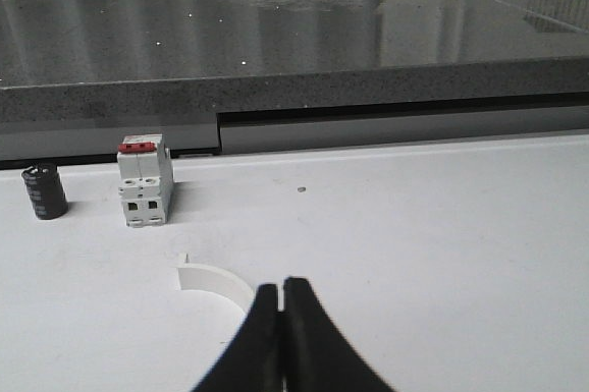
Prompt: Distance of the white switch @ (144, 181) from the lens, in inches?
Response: Estimated at 17.6 inches.

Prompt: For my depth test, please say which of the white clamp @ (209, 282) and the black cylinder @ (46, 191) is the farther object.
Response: The black cylinder sits farther back.

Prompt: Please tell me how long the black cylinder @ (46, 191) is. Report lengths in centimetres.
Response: About 5.5 centimetres, I think.

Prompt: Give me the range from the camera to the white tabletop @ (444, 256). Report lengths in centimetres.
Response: Estimated at 40.9 centimetres.

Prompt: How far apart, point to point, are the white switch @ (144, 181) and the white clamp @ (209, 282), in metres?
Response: It's about 0.123 metres.

